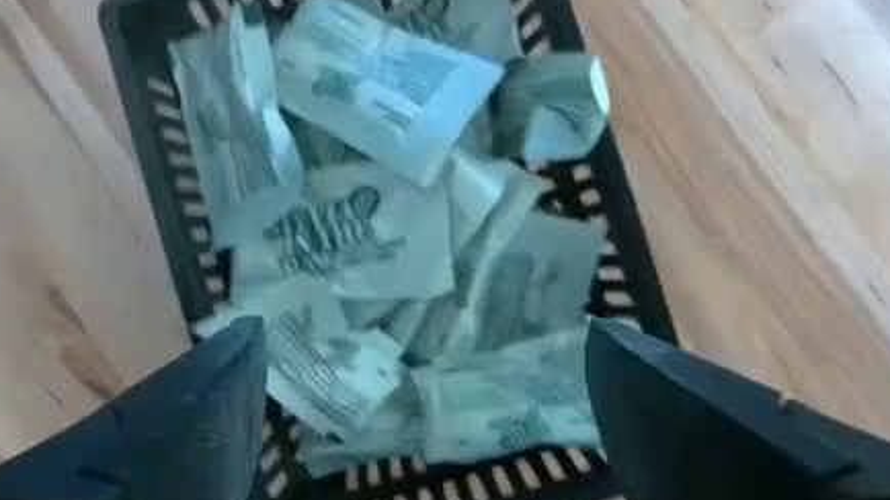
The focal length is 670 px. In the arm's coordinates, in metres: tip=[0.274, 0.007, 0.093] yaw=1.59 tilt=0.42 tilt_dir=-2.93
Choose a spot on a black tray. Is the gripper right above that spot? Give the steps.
Black tray: at (148, 11)
Spot straight below the gripper: (435, 310)
Offset right in the image ~ -0.074 m
Offset up in the image ~ 0.076 m
Image right, in the arm's axes = (cos(yaw), sin(yaw)) = (cos(1.59), sin(1.59)) = (-0.019, 1.000)
Image up, in the arm's axes = (-sin(yaw), cos(yaw)) = (-1.000, -0.019)
Move = offset right * image right + offset up * image up = -0.074 * (-0.019, 1.000) + 0.076 * (-1.000, -0.019) = (-0.075, -0.075) m
Goal = tip + move = (0.274, 0.007) + (-0.075, -0.075) = (0.199, -0.068) m
Distance to move = sqrt((-0.075)**2 + (-0.075)**2) = 0.106 m
Lined up (within 0.02 m)? 0.106 >= 0.02, so no
